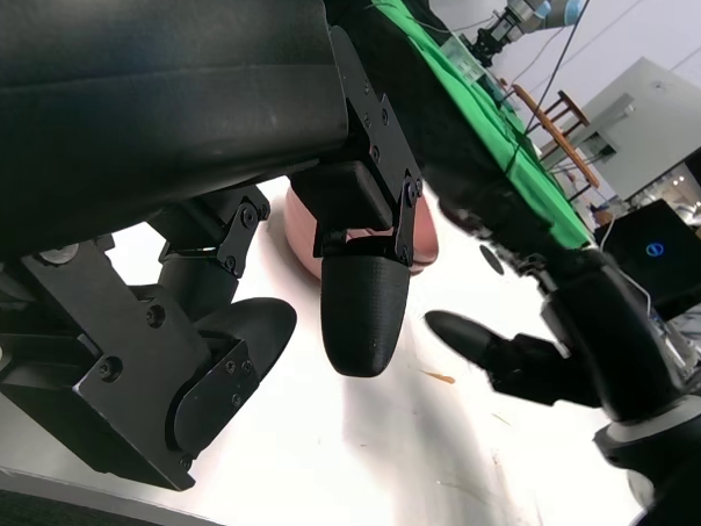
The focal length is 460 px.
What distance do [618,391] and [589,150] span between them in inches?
63.30

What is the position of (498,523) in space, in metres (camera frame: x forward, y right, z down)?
(0.312, 0.102, 0.179)

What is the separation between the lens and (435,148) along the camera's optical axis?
39.66 inches

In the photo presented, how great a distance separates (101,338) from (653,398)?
243mm

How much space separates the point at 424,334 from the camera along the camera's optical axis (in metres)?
0.41

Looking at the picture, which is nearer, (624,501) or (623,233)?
(624,501)

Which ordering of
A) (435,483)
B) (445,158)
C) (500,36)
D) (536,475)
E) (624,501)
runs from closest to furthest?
(435,483) → (536,475) → (624,501) → (445,158) → (500,36)

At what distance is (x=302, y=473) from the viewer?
0.23 m

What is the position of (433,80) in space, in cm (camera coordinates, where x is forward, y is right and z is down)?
(92.9, 16.8, -37.0)

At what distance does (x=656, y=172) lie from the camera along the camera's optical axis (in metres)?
1.38

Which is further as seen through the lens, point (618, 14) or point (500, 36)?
point (618, 14)

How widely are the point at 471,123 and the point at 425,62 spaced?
0.536 ft

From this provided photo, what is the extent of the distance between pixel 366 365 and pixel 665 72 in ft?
5.99

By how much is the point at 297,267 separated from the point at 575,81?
2307mm

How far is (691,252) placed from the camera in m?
1.38

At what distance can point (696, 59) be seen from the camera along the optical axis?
6.876 feet

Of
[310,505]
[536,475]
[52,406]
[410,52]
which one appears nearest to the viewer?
[52,406]

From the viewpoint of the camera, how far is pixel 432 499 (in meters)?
0.28

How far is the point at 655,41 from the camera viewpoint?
6.746 ft

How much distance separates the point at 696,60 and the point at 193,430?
276.9 centimetres

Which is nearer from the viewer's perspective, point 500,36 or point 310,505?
point 310,505

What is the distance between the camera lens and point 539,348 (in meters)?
0.26

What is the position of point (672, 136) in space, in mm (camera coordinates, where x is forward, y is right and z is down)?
(1377, 982, -387)
